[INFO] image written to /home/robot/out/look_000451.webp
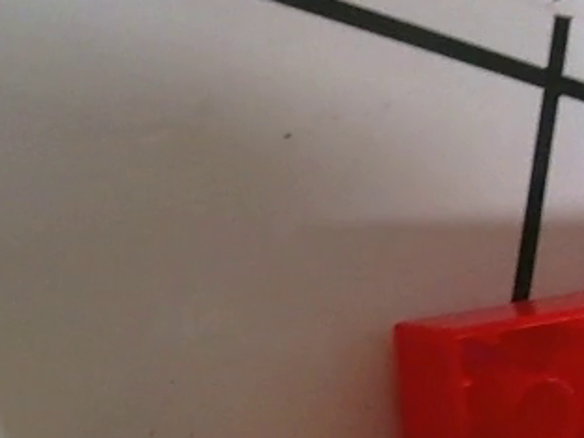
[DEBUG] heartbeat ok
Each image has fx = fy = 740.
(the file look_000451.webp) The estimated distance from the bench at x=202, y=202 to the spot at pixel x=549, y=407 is 6.2 centimeters.
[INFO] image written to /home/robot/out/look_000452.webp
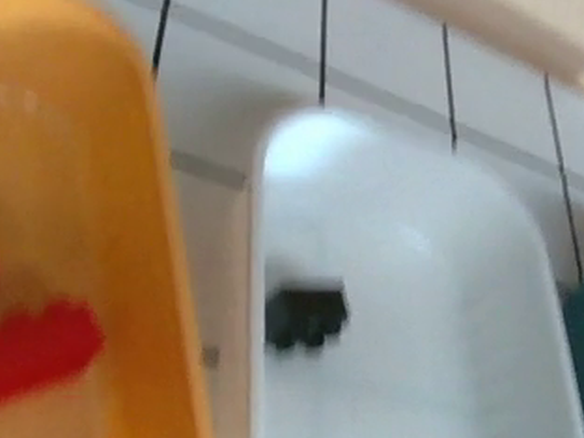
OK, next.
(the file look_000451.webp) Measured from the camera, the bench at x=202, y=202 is 11.6 centimeters away.
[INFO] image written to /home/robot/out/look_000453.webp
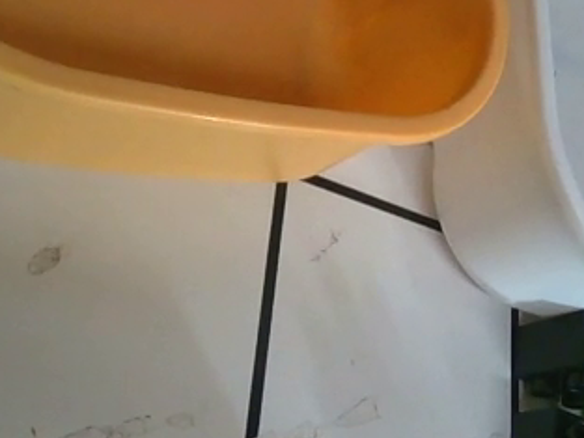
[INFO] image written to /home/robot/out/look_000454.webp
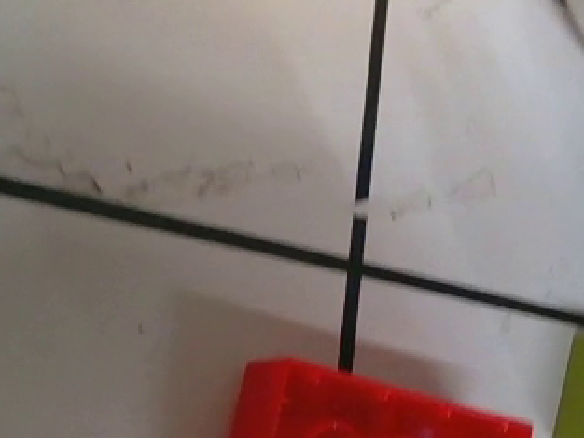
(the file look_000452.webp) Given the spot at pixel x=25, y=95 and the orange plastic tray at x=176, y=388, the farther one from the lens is the spot at pixel x=25, y=95.
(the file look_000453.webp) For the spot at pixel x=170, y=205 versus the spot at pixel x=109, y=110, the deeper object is the spot at pixel x=170, y=205.
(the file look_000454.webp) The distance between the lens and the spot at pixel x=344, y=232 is 17.7 centimeters.
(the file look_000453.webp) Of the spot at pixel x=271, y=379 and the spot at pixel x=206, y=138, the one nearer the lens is the spot at pixel x=206, y=138.
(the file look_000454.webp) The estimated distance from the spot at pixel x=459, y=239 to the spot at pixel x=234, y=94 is 6.9 centimeters.
